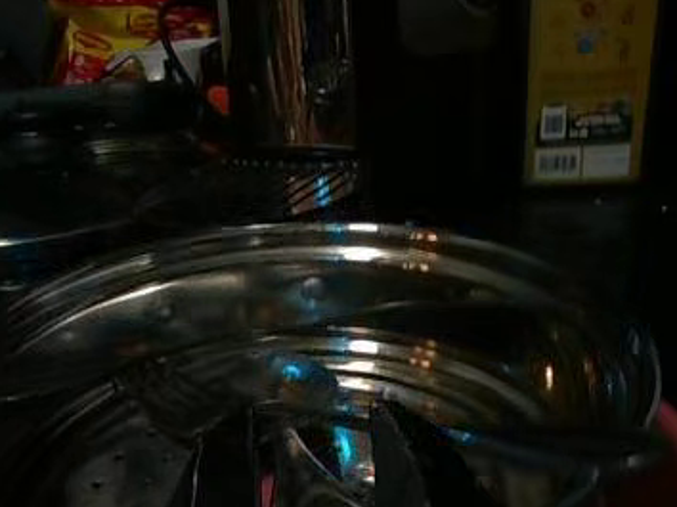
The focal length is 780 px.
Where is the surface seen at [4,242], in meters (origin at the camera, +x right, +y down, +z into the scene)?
(-0.186, -0.007, 0.421)

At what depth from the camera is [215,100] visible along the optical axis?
2.080ft

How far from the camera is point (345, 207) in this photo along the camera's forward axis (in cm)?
38.0

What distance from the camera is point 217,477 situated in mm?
89

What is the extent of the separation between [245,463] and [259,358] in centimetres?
12.9

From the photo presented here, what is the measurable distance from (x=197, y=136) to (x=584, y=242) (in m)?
0.33

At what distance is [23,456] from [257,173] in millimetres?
268

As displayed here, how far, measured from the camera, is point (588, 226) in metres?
0.42

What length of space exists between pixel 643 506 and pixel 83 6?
69.1 cm

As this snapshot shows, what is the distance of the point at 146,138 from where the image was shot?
55.7cm

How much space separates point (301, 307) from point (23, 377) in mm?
81

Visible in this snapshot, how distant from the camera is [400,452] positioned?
0.319 feet

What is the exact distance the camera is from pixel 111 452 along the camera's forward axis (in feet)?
0.65

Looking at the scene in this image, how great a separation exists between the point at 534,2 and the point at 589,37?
3.6 cm

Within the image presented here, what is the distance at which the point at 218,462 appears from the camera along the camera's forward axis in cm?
9.2

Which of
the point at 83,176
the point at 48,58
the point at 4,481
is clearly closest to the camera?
the point at 4,481

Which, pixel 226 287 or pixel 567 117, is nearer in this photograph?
pixel 226 287

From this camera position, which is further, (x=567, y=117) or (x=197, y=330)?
(x=567, y=117)

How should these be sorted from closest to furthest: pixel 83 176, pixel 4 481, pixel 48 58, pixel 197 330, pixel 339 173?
pixel 4 481 < pixel 197 330 < pixel 339 173 < pixel 83 176 < pixel 48 58

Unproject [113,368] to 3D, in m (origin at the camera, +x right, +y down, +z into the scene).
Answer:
(-0.064, 0.032, 0.216)

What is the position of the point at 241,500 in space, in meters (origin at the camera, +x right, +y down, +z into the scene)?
(-0.011, 0.027, 0.085)

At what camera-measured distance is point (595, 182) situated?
1.576ft
